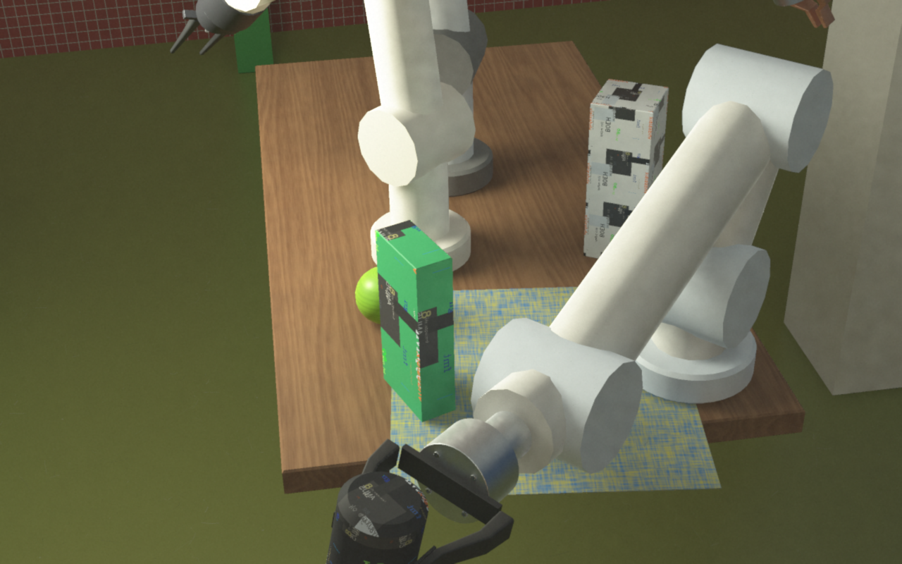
> depth of the box at (621, 156)
(Unit: cm) Roughly is fine.
The camera is 136 centimetres from the box at (621, 156).
> Depth of point (709, 467) from the viewer, in cm? Roughly is fine.
114 centimetres from the camera.
> Point (418, 106) and point (782, 199): which one is nearer to the camera?
point (418, 106)
> Taking 240 centimetres as the threshold, is point (404, 159) beyond it from the camera? Return a boolean.
False
